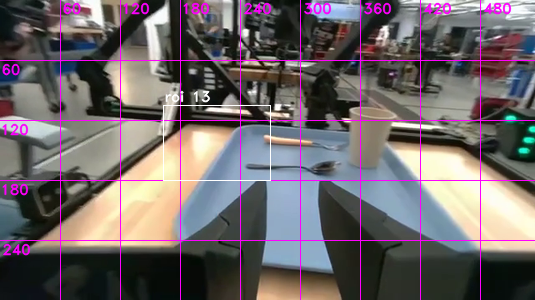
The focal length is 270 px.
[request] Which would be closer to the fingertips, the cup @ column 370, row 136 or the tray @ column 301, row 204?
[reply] the tray
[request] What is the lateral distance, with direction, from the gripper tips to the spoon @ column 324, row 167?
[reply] right: 0.095 metres
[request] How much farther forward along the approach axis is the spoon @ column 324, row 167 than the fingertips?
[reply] about 0.361 metres
